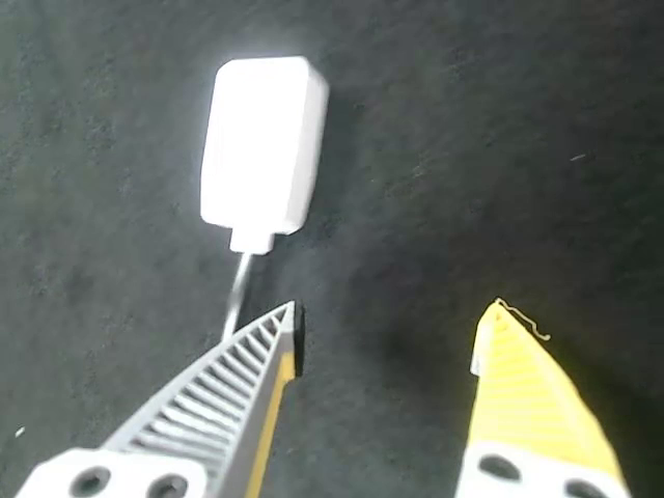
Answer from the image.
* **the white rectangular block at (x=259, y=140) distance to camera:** 14 cm
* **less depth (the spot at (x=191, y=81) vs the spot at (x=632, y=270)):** the spot at (x=632, y=270)
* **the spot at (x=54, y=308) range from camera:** 19 cm
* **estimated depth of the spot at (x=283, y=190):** 14 cm
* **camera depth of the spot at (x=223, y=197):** 15 cm
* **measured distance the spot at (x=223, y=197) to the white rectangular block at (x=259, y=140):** 2 cm
